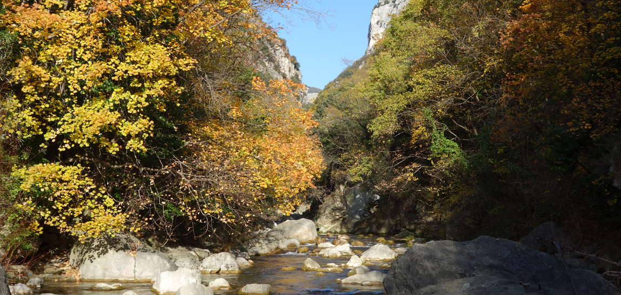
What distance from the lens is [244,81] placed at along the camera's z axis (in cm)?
2056

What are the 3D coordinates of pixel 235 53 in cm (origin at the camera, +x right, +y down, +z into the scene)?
(-302, -378, 1937)

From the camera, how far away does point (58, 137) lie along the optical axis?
50.7 ft

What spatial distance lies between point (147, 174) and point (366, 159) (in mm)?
20760

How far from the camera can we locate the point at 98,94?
1376 cm

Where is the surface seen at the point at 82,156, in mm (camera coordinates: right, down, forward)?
(-7200, 274, 15190)

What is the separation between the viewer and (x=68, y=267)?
1581 cm

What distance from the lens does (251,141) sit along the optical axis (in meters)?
17.4

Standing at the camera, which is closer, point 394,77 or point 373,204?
point 394,77

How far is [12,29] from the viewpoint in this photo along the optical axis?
1319 cm

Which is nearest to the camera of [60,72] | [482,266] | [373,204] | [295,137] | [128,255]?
[482,266]

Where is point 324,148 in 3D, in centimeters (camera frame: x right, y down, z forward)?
(131, 10, 4501)

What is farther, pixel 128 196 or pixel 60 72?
pixel 128 196

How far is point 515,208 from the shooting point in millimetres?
18669

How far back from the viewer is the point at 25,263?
14.8 metres

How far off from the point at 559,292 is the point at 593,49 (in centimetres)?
978

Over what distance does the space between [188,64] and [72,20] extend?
4151 millimetres

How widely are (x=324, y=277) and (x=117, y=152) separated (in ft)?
27.0

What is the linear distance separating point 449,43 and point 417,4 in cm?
751

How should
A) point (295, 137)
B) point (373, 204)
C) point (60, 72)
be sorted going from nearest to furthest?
point (60, 72) < point (295, 137) < point (373, 204)

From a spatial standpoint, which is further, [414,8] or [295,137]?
[414,8]

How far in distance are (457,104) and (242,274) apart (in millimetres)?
14630

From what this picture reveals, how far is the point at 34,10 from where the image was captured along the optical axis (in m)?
13.1
